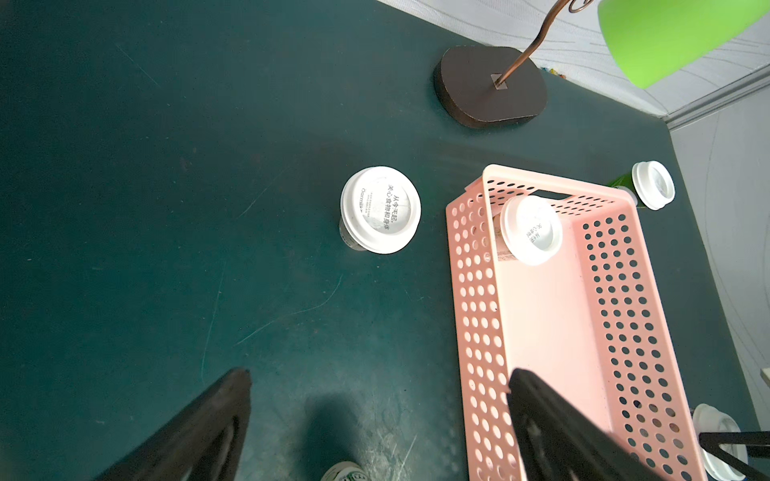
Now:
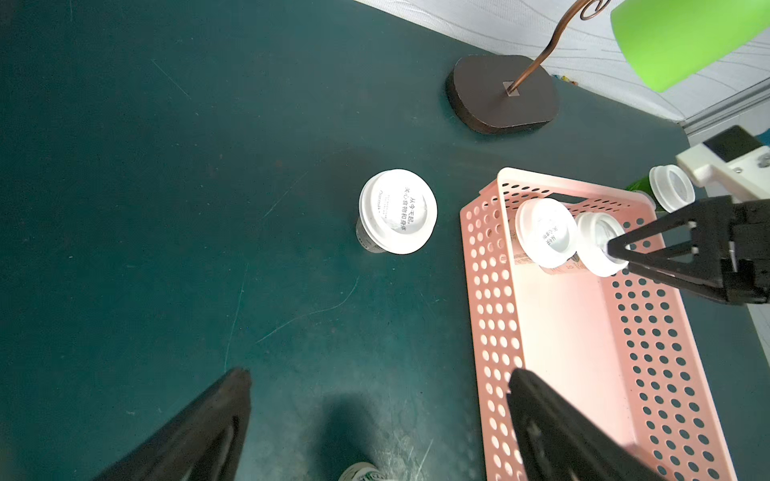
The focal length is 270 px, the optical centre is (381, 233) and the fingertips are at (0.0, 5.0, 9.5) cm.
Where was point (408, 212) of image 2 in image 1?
[391, 210]
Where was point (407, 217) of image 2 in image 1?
[391, 215]
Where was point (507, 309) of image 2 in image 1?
[490, 307]
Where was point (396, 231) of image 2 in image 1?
[379, 230]
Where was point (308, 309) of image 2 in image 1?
[289, 309]
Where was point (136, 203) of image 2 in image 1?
[102, 200]
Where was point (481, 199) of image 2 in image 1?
[467, 196]
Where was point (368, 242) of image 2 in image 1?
[351, 240]
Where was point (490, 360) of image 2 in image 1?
[473, 357]
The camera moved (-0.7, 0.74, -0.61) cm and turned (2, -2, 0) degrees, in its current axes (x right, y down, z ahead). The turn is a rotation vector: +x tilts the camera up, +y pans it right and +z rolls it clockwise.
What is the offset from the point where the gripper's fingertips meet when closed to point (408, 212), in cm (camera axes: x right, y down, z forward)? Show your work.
In image 1: (391, 210)
Lens distortion: small
Corrected for the turn = (391, 210) rotated by (-2, 2, 0) degrees = (400, 219)
Parallax in x = 400 − 408 = -8 px, too small to triangulate
Estimated depth ≈ 24.6 cm
Right of the camera = (x − centre x) × depth / focal length = (408 − 381) × 24.6 / 270 = 2.5 cm
Down from the camera = (y − centre y) × depth / focal length = (212 − 233) × 24.6 / 270 = -1.9 cm
Offset = (right, down, depth) − fingertips = (2.5, -1.9, 24.6) − (0.0, 5.0, 9.5) = (2.5, -6.9, 15.1) cm
Would closing now pinch that exact spot? no
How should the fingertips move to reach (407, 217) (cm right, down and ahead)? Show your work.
In image 1: (391, 215)
Lens distortion: small
Corrected for the turn = (391, 215) rotated by (-2, 2, 0) degrees = (400, 224)
Parallax in x = 400 − 407 = -7 px, too small to triangulate
Estimated depth ≈ 24.5 cm
Right of the camera ≈ 2.4 cm
Down from the camera ≈ -1.3 cm
Offset = (right, down, depth) − fingertips = (2.4, -1.3, 24.5) − (0.0, 5.0, 9.5) = (2.4, -6.3, 15.0) cm
Would closing now pinch that exact spot? no
